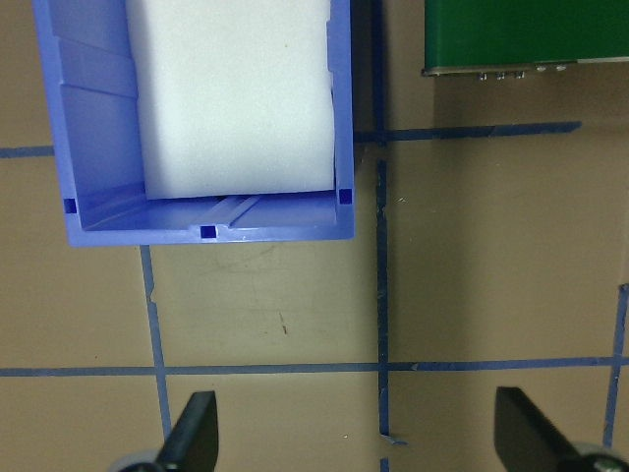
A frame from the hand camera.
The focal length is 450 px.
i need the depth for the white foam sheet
39.3 centimeters.

